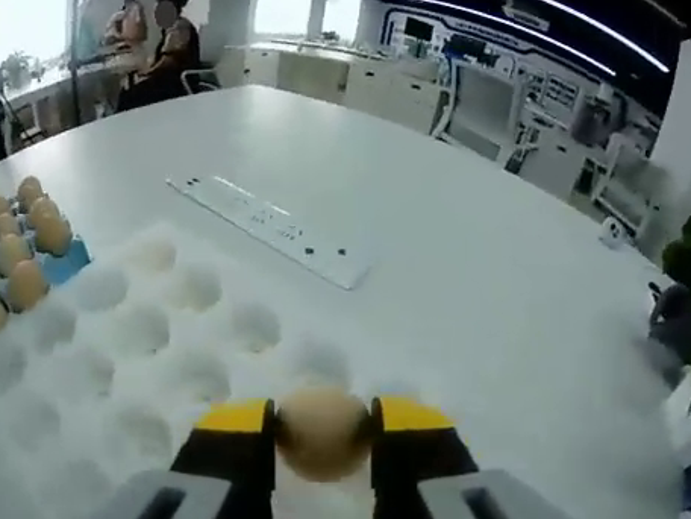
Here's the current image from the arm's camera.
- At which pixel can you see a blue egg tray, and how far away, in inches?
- (67, 264), 8 in
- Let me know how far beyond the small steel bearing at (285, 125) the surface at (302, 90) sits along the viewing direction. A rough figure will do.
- not visible
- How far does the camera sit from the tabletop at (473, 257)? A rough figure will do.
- 14 in
